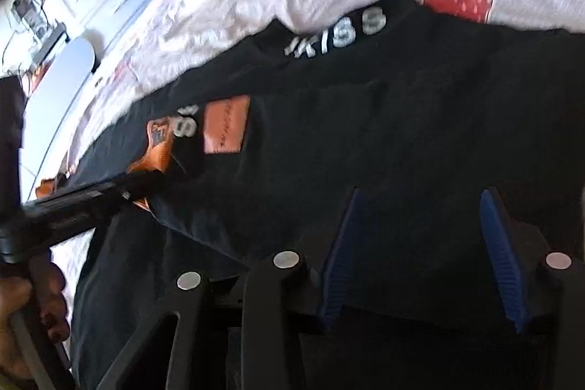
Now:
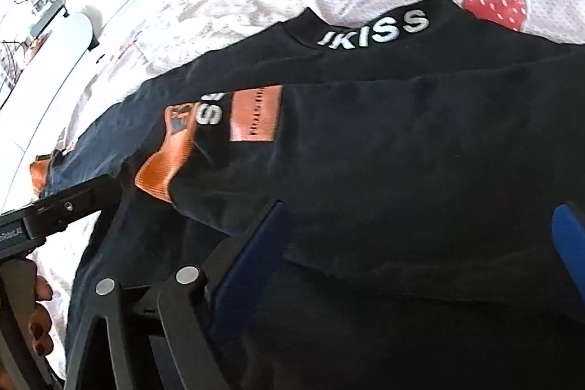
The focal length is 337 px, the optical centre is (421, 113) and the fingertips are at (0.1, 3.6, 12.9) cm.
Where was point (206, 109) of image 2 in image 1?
[182, 122]
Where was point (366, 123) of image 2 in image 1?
[325, 129]
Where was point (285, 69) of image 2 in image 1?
[253, 80]
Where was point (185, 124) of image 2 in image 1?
[163, 136]
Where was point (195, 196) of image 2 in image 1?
[171, 207]
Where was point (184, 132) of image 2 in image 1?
[162, 144]
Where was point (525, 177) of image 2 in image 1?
[477, 179]
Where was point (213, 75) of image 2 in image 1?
[191, 91]
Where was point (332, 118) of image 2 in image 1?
[293, 125]
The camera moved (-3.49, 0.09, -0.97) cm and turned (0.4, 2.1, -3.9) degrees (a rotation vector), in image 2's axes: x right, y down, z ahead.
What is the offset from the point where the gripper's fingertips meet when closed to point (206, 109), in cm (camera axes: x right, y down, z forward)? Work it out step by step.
In image 1: (182, 122)
Lens distortion: too large to triangulate
Estimated depth ≈ 22.9 cm
Right of the camera ≈ -17.2 cm
Down from the camera ≈ -0.3 cm
Offset = (right, down, depth) - fingertips = (-17.2, -0.3, 22.9) - (0.1, 3.6, 12.9) = (-17.3, -3.9, 10.0) cm
Would closing now pinch that exact spot? no
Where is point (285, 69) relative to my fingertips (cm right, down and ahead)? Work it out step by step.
In image 1: (253, 80)
Lens distortion: too large to triangulate
Estimated depth ≈ 25.8 cm
Right of the camera ≈ -11.1 cm
Down from the camera ≈ -3.5 cm
Offset = (right, down, depth) - fingertips = (-11.1, -3.5, 25.8) - (0.1, 3.6, 12.9) = (-11.2, -7.1, 12.9) cm
Would closing now pinch that exact spot? no
